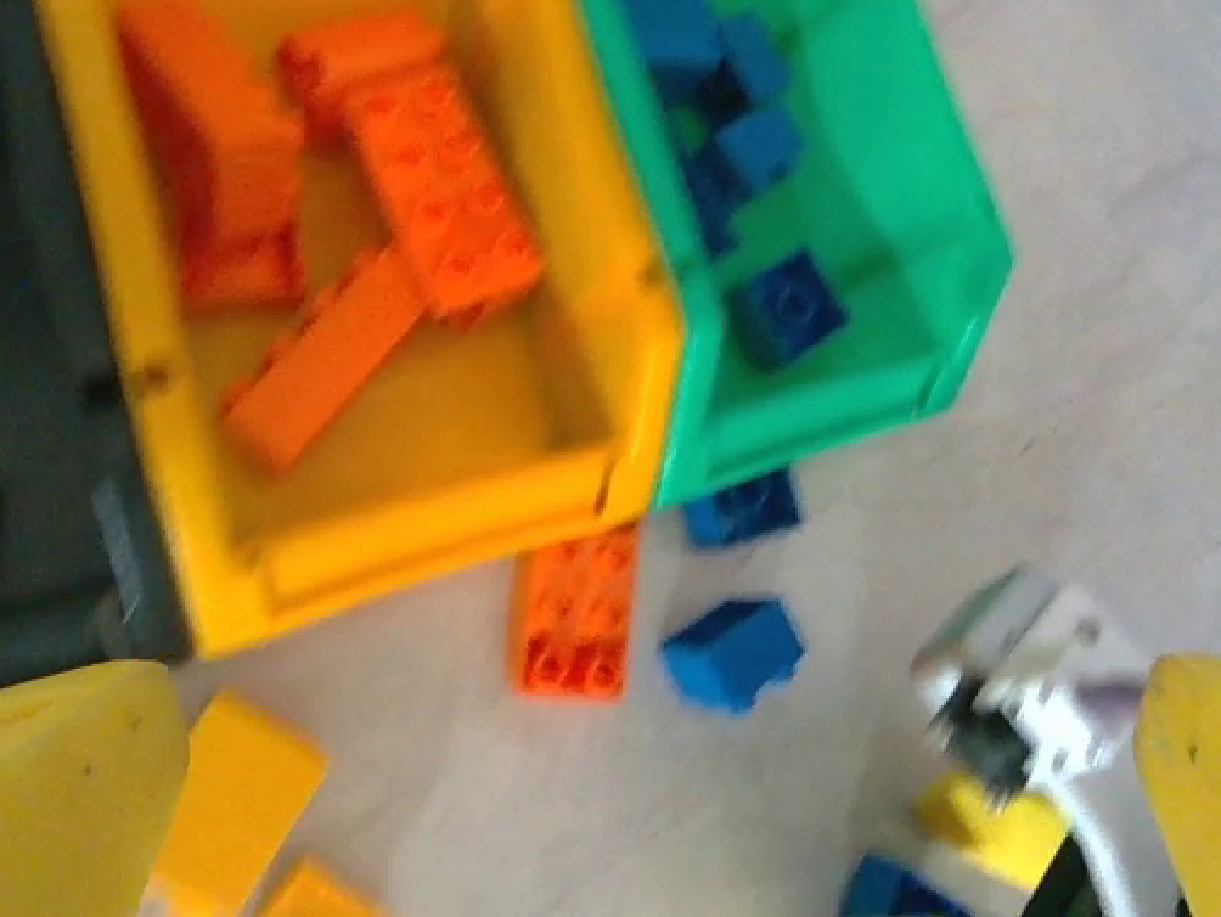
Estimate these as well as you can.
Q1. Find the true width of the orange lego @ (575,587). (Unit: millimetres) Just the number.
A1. 32

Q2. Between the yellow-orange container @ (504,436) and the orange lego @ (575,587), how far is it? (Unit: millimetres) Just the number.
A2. 51

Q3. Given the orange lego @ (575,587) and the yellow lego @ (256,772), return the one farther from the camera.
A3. orange lego

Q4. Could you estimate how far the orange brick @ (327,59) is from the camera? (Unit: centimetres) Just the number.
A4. 26.4

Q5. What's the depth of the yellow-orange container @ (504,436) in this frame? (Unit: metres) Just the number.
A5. 0.290

